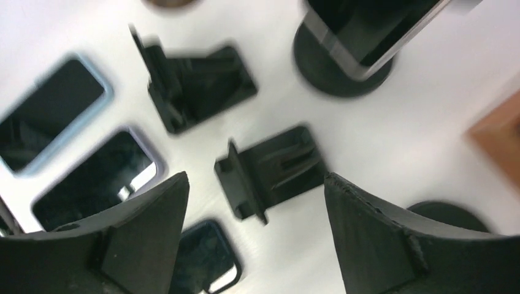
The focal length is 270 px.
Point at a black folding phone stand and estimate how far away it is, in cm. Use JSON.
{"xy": [266, 174], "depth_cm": 21.3}
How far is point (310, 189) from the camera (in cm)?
28.5
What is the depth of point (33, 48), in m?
0.33
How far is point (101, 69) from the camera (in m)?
0.32
